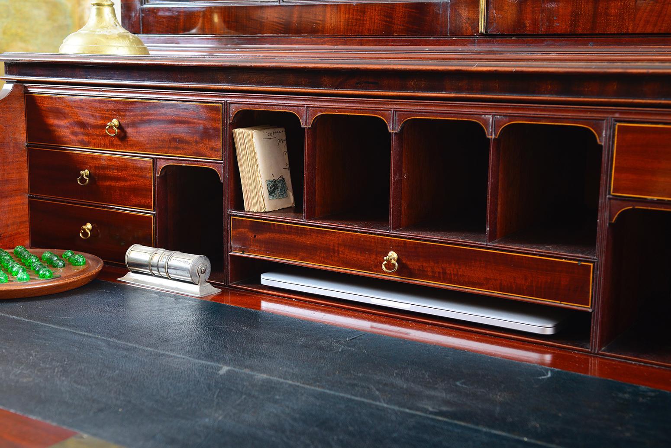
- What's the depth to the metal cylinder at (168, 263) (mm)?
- 1421 mm.
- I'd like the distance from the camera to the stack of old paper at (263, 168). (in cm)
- 139.8 cm.
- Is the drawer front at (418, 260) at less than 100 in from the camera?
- Yes.
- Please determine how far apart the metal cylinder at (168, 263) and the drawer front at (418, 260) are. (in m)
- 0.316 m.
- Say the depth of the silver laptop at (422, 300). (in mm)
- 1324 mm.
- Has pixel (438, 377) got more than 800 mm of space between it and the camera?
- Yes.
